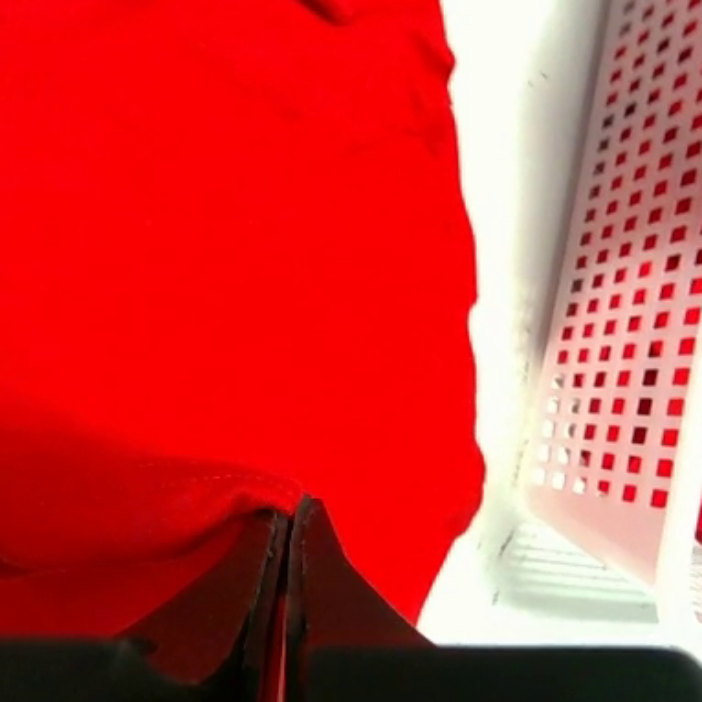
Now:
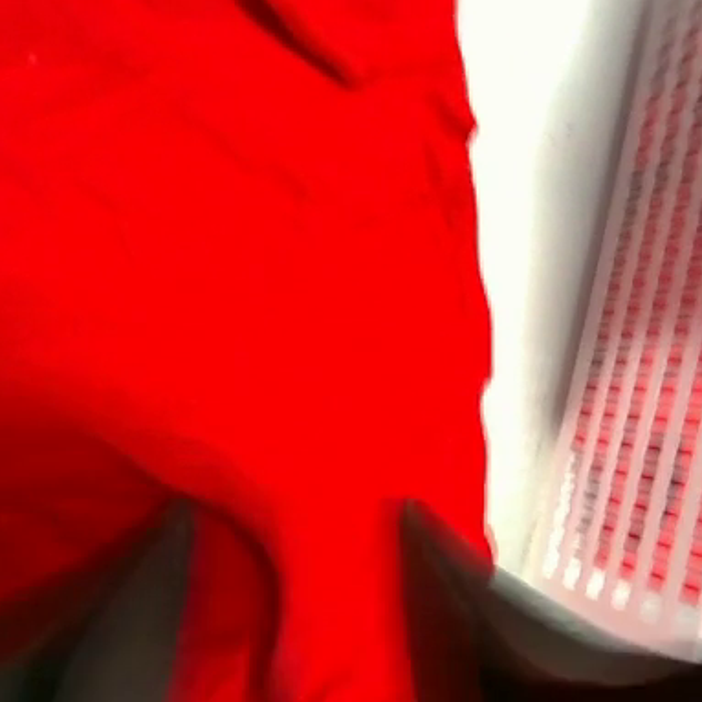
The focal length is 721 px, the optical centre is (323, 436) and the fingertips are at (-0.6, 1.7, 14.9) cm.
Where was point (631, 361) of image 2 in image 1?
[607, 278]
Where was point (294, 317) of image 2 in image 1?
[291, 232]
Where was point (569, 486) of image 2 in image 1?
[554, 399]
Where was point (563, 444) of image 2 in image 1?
[548, 364]
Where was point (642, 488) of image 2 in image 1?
[619, 388]
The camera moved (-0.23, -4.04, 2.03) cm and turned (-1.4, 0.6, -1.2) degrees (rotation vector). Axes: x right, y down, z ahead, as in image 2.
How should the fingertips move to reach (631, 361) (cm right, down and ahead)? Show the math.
In image 1: (607, 278)
Lens distortion: small
Without the rotation = (607, 278) rotated by (1.4, -0.6, 1.2) degrees = (603, 266)
Parallax in y = 266 - 361 = -95 px
Pixels from centre = 266 - 436 = -170 px
Depth = (focal length · move down - pixels from centre · move ahead) / parallax = (721 · (-4.04) - (-170) · 2.03) / (-95) = (-2912.84 - (-345.1)) / (-95) = -2567.74 / (-95) = 27.0 cm
Right of the camera = (x - centre x) · depth / focal length = (631 - 323) · 27.0 / 721 = 11.5 cm
Down from the camera = (y - centre y) · depth / focal length = (361 - 436) · 27.0 / 721 = -2.8 cm
From the fingertips = (right, down, depth) - fingertips = (11.5, -2.8, 27.0) - (-0.6, 1.7, 14.9) = (12.1, -4.5, 12.1) cm
Would the fingertips close on that exact spot? no
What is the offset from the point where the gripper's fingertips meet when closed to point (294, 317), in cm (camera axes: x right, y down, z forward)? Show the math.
In image 1: (291, 232)
Lens distortion: small
Without the rotation = (291, 232) rotated by (1.4, -0.6, 1.2) degrees = (288, 212)
Parallax in y = 212 - 317 = -105 px
Pixels from centre = 212 - 436 = -224 px
Depth = (focal length · move down - pixels from centre · move ahead) / parallax = (721 · (-4.04) - (-224) · 2.03) / (-105) = (-2912.84 - (-454.72)) / (-105) = -2458.12 / (-105) = 23.4 cm
Right of the camera = (x - centre x) · depth / focal length = (294 - 323) · 23.4 / 721 = -0.9 cm
Down from the camera = (y - centre y) · depth / focal length = (317 - 436) · 23.4 / 721 = -3.9 cm
From the fingertips = (right, down, depth) - fingertips = (-0.9, -3.9, 23.4) - (-0.6, 1.7, 14.9) = (-0.3, -5.6, 8.5) cm
Would the fingertips close on that exact spot? no
